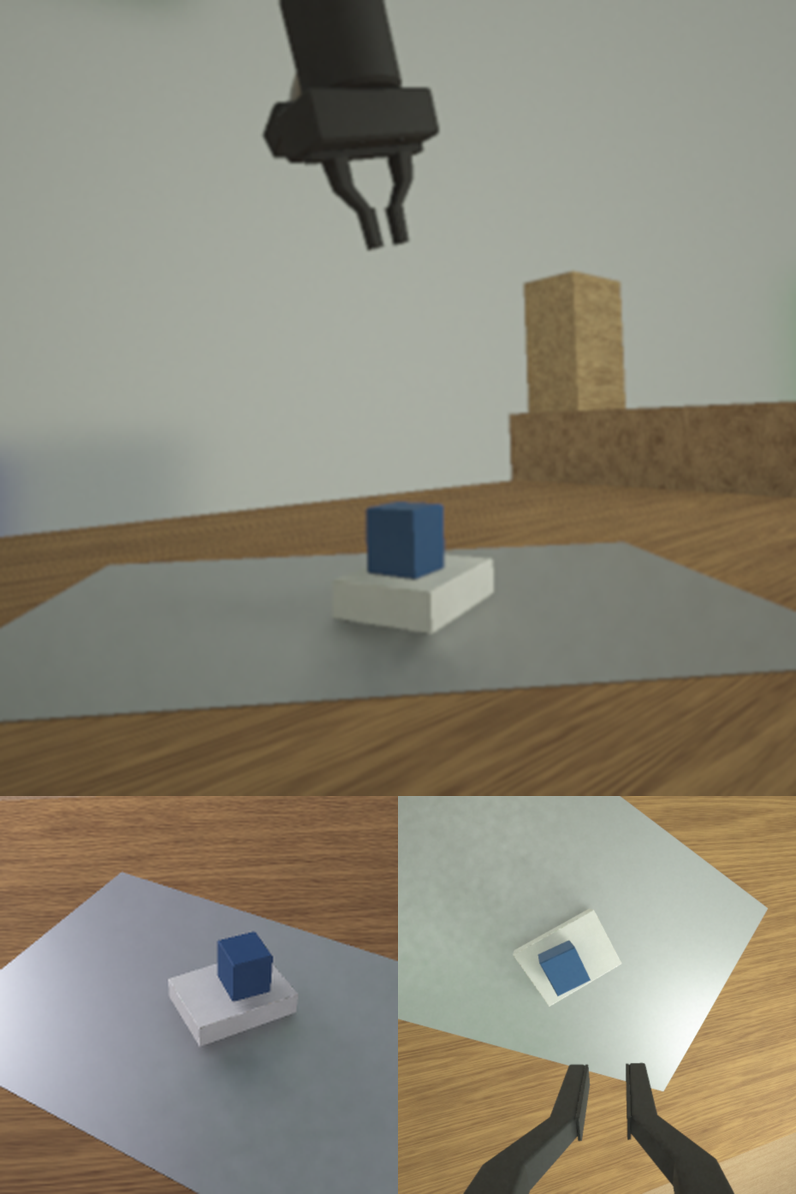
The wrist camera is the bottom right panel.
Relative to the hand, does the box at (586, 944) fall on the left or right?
Should be left.
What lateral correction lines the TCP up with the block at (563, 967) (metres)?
Close to 0.053 m to the left.
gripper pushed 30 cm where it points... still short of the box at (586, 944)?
No.
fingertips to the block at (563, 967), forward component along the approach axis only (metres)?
Close to 0.180 m.
